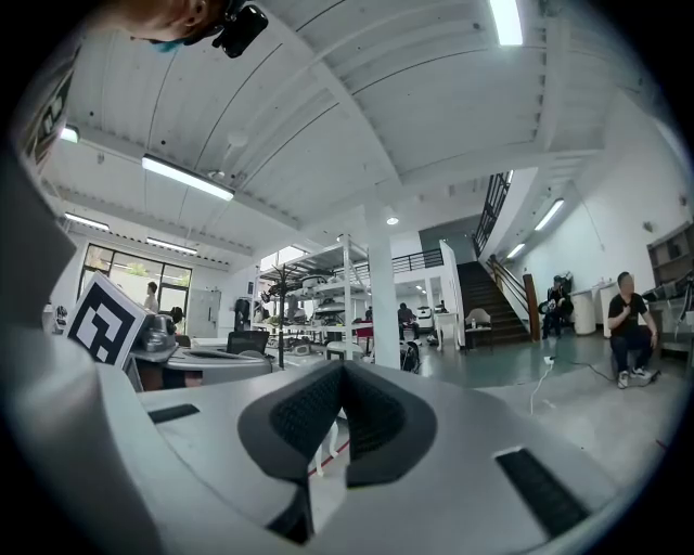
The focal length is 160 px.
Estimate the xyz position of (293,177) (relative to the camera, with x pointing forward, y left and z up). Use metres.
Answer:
(1.778, 0.642, 1.228)

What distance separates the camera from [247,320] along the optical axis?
4.609m

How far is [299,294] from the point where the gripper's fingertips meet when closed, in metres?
1.616

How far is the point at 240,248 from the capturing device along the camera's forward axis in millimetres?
3424

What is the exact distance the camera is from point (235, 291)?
4.471 m

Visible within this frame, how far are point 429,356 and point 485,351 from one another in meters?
0.934

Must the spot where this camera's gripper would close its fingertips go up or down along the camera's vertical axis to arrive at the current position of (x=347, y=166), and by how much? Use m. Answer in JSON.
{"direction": "up", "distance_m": 1.335}

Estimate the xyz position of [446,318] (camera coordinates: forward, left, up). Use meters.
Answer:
(2.788, -1.913, -0.780)

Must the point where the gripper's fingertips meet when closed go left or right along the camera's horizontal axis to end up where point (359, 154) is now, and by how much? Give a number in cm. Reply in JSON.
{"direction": "right", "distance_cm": 15.6}

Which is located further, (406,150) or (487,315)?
(487,315)

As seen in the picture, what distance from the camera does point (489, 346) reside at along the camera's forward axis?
226.4 centimetres

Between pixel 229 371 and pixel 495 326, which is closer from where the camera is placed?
pixel 229 371

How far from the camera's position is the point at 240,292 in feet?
14.982

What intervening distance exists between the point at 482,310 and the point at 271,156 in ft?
12.570

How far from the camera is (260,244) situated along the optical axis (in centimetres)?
346.1

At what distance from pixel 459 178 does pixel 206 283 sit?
19.256 ft

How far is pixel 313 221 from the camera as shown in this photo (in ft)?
8.273

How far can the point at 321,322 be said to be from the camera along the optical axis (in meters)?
1.552

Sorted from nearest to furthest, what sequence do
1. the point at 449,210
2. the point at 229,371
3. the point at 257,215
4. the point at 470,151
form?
1. the point at 229,371
2. the point at 470,151
3. the point at 257,215
4. the point at 449,210

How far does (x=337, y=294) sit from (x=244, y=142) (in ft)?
6.268

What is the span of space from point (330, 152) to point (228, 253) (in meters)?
3.864

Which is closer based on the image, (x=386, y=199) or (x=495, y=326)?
(x=386, y=199)

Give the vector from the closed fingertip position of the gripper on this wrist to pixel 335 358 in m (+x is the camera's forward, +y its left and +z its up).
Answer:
(1.348, 0.089, -0.714)

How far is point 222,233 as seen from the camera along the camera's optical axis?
2.830 meters

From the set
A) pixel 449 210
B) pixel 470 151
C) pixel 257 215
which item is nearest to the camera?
pixel 470 151

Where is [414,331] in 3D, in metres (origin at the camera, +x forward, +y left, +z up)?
(3.701, -1.676, -1.312)

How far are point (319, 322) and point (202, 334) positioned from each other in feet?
13.726
